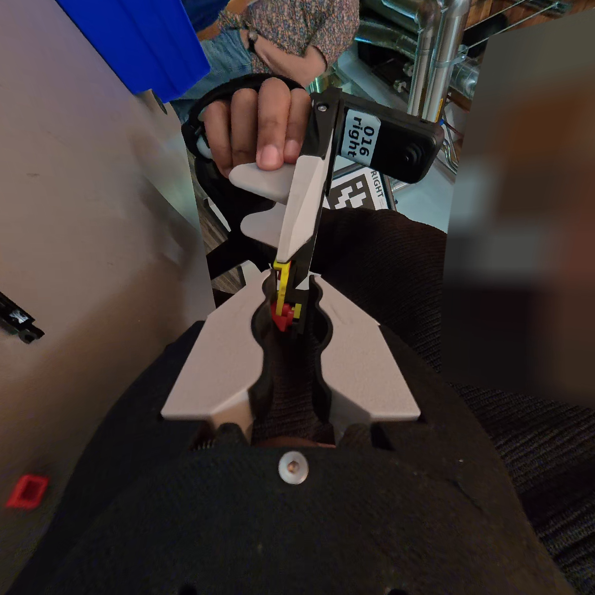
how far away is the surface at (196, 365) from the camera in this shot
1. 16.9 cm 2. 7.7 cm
2
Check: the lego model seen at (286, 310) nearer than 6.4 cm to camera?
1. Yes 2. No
2
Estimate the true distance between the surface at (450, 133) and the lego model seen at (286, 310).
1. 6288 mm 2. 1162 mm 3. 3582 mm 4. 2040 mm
3
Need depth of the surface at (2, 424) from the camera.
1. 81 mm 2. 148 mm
1
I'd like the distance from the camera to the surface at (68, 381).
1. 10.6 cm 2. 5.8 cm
1
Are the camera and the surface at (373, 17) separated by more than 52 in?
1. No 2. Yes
2
